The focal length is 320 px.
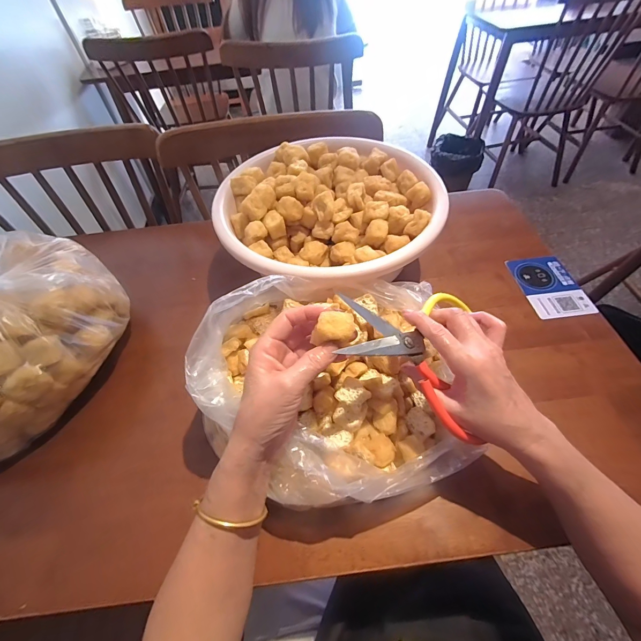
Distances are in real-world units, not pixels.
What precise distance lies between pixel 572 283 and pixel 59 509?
0.763 metres

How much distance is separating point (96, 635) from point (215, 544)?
659 mm

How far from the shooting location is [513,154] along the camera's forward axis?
2341 millimetres

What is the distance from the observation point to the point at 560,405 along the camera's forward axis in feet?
1.325

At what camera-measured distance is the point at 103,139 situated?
65.4 cm

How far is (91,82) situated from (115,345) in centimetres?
157.8

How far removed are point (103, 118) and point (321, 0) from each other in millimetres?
1080

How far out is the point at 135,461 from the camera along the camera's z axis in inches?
15.10

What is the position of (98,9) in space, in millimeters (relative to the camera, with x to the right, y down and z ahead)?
(-1078, -1510, 1545)

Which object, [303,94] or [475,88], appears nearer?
[303,94]

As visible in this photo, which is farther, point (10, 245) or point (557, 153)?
point (557, 153)

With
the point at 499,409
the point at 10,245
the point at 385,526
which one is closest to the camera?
the point at 499,409

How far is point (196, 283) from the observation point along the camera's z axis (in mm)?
553

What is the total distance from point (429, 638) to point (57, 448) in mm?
518

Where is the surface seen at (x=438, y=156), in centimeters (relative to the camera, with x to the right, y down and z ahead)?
(67.1, -93.7, 181.6)

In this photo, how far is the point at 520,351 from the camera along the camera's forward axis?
0.453m

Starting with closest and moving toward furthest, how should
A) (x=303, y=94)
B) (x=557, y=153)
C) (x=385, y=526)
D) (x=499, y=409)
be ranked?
1. (x=499, y=409)
2. (x=385, y=526)
3. (x=303, y=94)
4. (x=557, y=153)

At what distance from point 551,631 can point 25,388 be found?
1.249 m

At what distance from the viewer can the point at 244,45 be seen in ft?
3.287

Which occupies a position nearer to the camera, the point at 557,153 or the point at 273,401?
the point at 273,401

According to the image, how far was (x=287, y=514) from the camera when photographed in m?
0.346

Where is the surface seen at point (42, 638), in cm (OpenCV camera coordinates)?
(-49.6, 56.7, 56.9)

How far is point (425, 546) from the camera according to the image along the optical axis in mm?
319
